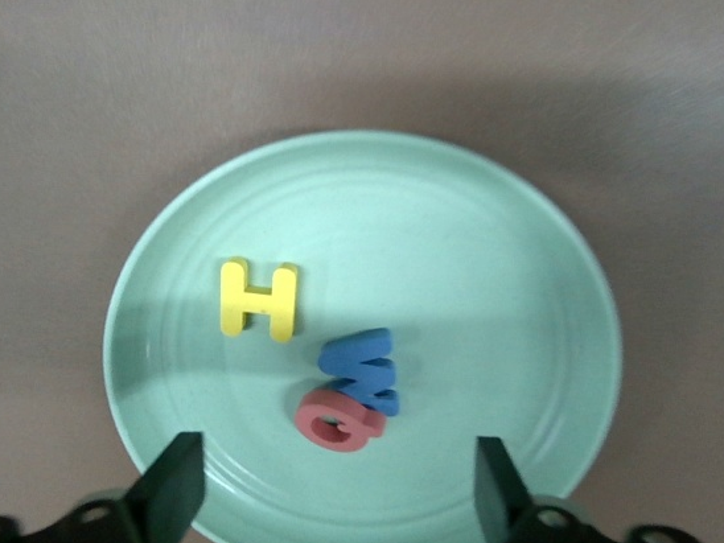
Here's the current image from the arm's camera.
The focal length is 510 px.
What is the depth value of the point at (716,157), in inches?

about 7.6 in

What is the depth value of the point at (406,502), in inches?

about 9.4 in

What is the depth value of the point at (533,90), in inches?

about 7.4 in

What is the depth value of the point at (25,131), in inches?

about 7.8 in

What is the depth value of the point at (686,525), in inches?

about 9.9 in

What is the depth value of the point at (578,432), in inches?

about 8.3 in

